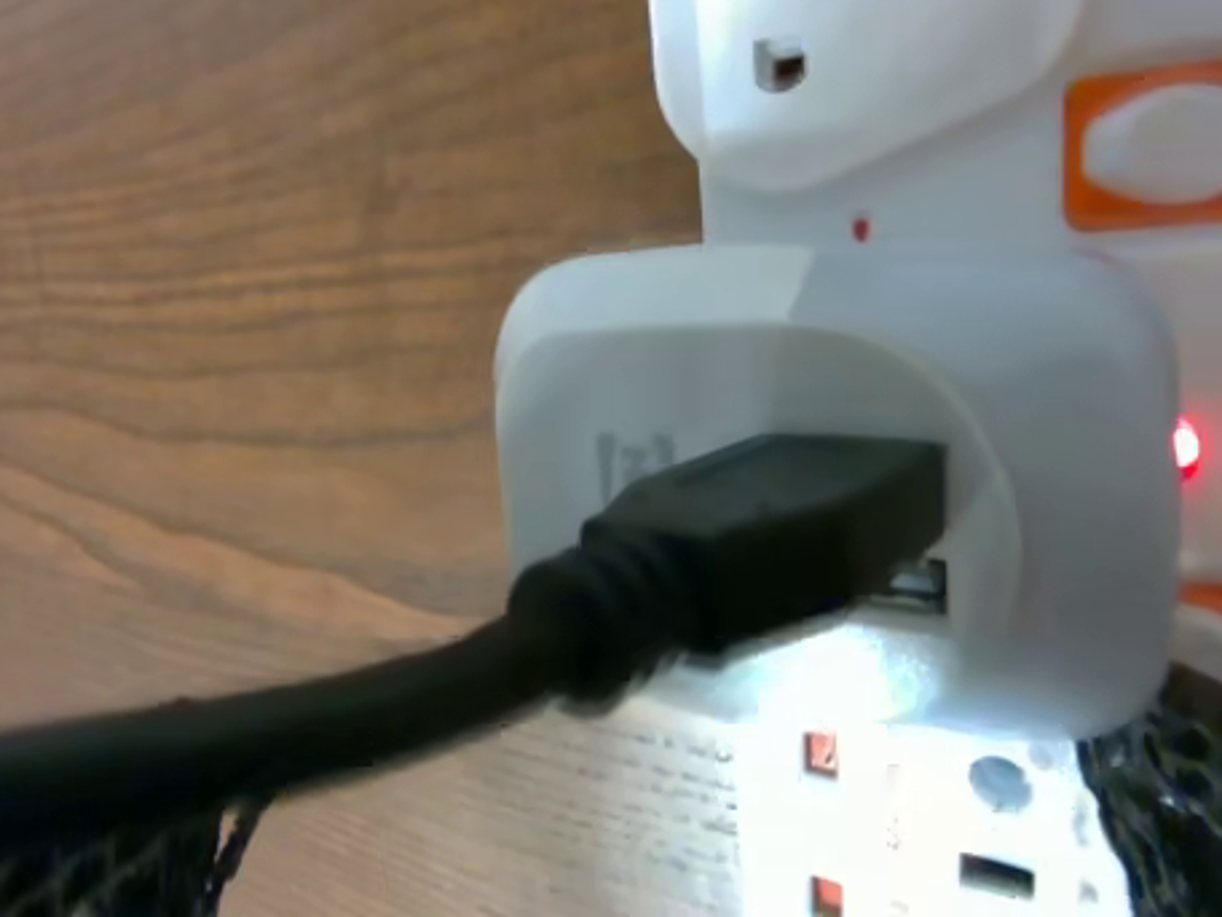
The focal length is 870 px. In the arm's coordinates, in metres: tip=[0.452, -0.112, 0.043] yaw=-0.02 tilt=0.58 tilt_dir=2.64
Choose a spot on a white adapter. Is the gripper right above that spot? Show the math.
White adapter: pixel (848, 379)
Where the gripper would land: (797, 590)
Offset right in the picture ≈ 0.025 m
Offset up in the picture ≈ 0.043 m
Picture right, in the arm's axes = (cos(yaw), sin(yaw)) = (cos(-0.02), sin(-0.02)) = (1.000, -0.020)
Picture up, in the arm's axes = (-sin(yaw), cos(yaw)) = (0.020, 1.000)
Move = offset right × picture right + offset up × picture up = 0.025 × (1.000, -0.020) + 0.043 × (0.020, 1.000) = (0.026, 0.042) m
Goal = tip + move = (0.452, -0.112) + (0.026, 0.042) = (0.478, -0.070) m
Length of the move = √(0.026² + 0.042²) = 0.049 m
Lined up (within 0.02 m)? 0.049 ≥ 0.02, so no
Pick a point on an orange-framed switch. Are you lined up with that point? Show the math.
Orange-framed switch: pixel (1180, 148)
Where the gripper would land: (797, 590)
Offset right in the picture ≈ 0.048 m
Offset up in the picture ≈ 0.064 m
Picture right, in the arm's axes = (cos(yaw), sin(yaw)) = (cos(-0.02), sin(-0.02)) = (1.000, -0.020)
Picture up, in the arm's axes = (-sin(yaw), cos(yaw)) = (0.020, 1.000)
Move = offset right × picture right + offset up × picture up = 0.048 × (1.000, -0.020) + 0.064 × (0.020, 1.000) = (0.049, 0.063) m
Goal = tip + move = (0.452, -0.112) + (0.049, 0.063) = (0.501, -0.049) m
Length of the move = √(0.049² + 0.063²) = 0.080 m
Lined up (within 0.02 m)? 0.080 ≥ 0.02, so no
